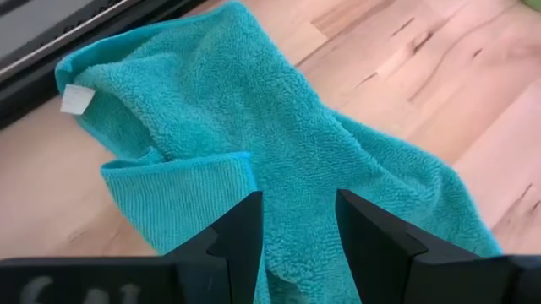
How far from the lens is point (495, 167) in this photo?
0.188 meters

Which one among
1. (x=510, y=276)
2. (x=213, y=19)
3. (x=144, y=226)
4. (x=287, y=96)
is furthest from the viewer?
(x=213, y=19)

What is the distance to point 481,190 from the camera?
0.600ft

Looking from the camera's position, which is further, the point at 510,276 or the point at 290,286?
the point at 290,286

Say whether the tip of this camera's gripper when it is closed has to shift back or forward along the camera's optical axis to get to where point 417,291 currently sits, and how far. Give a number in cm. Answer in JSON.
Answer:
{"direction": "back", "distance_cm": 5.4}

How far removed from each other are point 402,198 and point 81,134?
0.219 meters

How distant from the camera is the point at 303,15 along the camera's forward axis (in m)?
0.224

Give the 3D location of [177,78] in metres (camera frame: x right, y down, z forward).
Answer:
(-0.066, -0.053, 0.190)

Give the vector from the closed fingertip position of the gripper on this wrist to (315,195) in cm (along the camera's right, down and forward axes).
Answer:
(1.7, 0.7, 6.3)

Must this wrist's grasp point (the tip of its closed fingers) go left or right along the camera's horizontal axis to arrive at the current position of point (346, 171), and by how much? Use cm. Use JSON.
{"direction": "right", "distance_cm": 3.6}

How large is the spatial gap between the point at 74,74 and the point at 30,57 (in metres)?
0.035

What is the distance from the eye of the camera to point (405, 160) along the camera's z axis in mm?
179

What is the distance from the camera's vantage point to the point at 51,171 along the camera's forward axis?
18.1cm

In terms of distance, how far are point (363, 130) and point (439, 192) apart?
6.2 cm

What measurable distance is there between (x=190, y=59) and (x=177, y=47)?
0.053ft

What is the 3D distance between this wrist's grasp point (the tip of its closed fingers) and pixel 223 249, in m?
0.053

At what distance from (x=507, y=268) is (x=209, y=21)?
0.726 feet

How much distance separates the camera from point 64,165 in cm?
18.2

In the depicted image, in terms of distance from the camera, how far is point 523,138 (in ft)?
0.640

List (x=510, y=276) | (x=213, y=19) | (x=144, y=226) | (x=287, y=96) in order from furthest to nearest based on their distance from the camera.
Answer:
(x=213, y=19)
(x=287, y=96)
(x=144, y=226)
(x=510, y=276)

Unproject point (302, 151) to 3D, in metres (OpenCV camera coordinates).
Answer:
(0.019, -0.002, 0.176)

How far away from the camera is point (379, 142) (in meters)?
0.183

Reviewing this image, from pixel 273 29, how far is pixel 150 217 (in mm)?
166

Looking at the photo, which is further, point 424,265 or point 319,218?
point 319,218

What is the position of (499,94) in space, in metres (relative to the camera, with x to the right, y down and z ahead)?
(0.172, -0.046, 0.206)

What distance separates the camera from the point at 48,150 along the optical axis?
185 millimetres

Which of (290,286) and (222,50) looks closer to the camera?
(290,286)
